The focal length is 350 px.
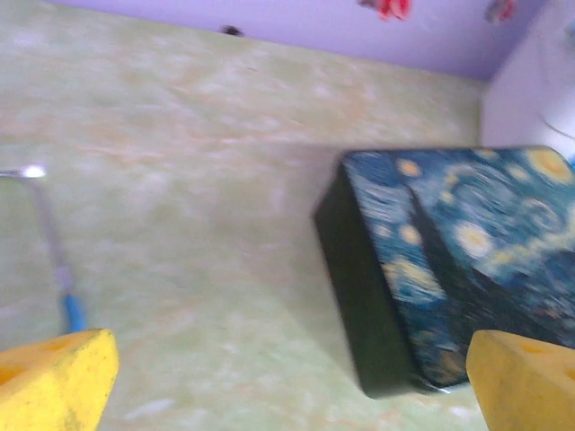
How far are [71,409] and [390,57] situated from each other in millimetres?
570

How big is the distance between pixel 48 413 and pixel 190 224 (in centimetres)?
24.6

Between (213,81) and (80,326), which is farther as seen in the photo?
(213,81)

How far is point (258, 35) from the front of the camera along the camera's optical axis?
0.484 meters

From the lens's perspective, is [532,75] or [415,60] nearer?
[532,75]

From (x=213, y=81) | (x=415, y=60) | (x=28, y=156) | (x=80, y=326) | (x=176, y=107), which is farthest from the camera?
(x=415, y=60)

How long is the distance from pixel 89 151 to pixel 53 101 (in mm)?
74

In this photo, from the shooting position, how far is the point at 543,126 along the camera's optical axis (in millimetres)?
349

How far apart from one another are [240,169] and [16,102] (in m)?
0.221

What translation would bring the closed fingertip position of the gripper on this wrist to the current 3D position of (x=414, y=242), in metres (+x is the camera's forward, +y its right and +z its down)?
(0.152, 0.088, -0.010)

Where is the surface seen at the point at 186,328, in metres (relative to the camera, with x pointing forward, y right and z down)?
(0.265, -0.076, 0.085)

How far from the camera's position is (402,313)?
0.218m

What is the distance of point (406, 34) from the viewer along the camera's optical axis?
500 millimetres

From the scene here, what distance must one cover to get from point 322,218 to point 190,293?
0.129 metres

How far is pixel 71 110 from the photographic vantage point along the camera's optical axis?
0.342 meters

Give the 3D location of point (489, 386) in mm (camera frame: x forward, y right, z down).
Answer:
(86, 50, 42)

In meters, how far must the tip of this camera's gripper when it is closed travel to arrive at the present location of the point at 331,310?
0.213

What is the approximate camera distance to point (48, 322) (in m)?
0.246

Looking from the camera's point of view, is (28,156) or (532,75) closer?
(28,156)

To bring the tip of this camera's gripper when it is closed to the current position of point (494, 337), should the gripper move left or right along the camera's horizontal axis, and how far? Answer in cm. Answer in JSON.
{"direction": "right", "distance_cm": 4.9}

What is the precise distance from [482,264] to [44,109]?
40.7 cm

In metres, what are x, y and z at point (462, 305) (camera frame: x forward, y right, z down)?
(0.230, 0.115, 0.059)

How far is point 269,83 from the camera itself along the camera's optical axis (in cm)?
43.0

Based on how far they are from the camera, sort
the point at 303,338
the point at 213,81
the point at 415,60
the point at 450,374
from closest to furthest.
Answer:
the point at 450,374
the point at 303,338
the point at 213,81
the point at 415,60

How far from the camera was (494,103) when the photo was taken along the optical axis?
46.3cm

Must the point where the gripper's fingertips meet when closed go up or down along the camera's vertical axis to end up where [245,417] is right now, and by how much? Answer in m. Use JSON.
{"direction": "down", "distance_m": 0.111}

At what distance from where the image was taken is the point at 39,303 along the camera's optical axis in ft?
0.822
